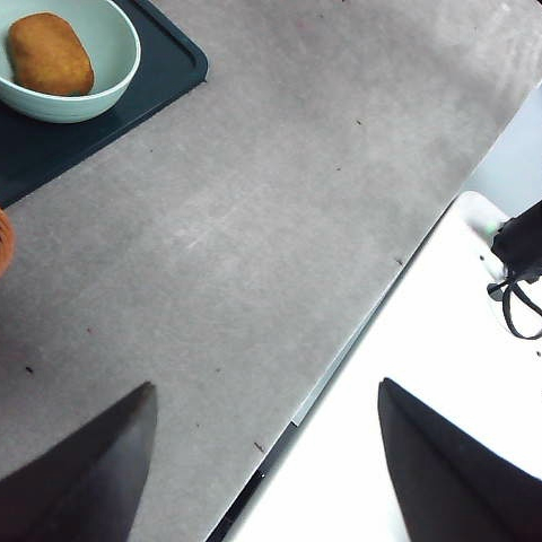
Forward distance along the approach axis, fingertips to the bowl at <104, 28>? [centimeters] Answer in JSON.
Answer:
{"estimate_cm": 34.9}
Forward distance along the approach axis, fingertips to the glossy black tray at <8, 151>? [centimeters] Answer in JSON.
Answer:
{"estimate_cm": 27.9}
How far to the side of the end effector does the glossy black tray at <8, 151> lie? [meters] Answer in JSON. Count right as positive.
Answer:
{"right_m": -0.192}
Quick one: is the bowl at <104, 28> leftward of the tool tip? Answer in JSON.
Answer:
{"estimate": true}
